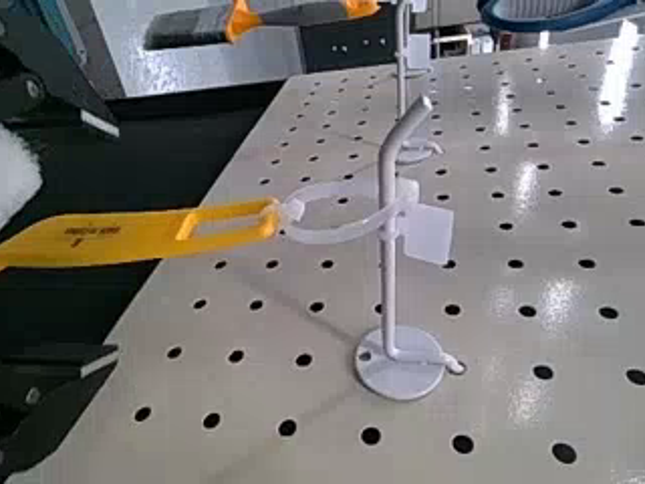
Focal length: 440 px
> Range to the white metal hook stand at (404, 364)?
6.3 inches
